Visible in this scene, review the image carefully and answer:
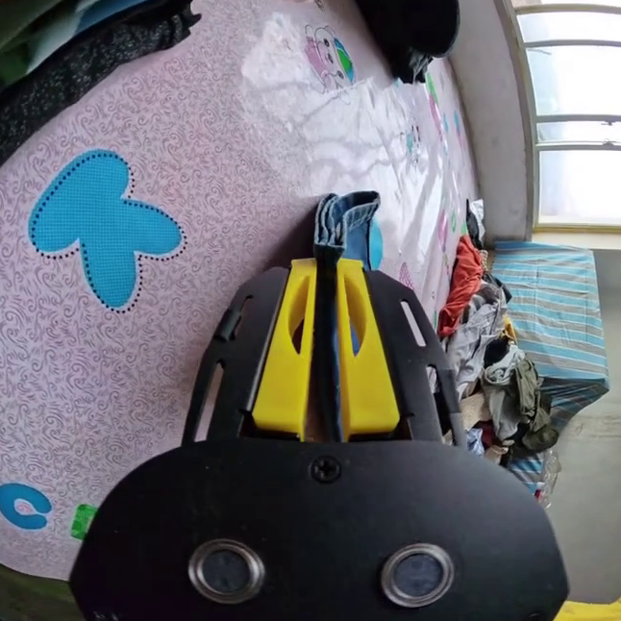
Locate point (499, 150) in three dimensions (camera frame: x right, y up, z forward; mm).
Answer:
(1443, 1147, 1502)

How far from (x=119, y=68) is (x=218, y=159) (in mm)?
120

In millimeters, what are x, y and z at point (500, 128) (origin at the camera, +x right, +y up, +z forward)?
(1387, 1250, 1361)

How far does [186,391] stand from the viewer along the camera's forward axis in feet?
0.73

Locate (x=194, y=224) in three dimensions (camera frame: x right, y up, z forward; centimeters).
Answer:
(-9.8, 6.9, 20.7)

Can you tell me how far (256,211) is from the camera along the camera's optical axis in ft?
0.83

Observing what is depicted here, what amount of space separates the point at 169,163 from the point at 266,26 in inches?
9.10

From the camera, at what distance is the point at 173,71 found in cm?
15.4

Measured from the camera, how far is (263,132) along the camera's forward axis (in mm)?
242

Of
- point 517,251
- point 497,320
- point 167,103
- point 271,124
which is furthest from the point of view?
point 517,251

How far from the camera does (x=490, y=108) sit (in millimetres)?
1277

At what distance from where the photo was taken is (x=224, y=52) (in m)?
0.18

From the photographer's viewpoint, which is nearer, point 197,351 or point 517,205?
point 197,351

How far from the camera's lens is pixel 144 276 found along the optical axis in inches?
7.18

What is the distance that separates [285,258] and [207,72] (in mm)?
208

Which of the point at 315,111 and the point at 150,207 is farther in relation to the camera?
the point at 315,111

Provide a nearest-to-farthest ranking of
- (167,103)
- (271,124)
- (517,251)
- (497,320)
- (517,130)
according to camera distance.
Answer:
1. (167,103)
2. (271,124)
3. (497,320)
4. (517,130)
5. (517,251)

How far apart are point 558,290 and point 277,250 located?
219.5 cm

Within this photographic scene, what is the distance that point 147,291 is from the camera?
186 millimetres

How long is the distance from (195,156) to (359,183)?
27.1 cm

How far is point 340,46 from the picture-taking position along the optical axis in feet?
1.01

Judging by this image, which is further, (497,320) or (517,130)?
(517,130)

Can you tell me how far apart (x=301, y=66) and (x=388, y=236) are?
32.9 cm
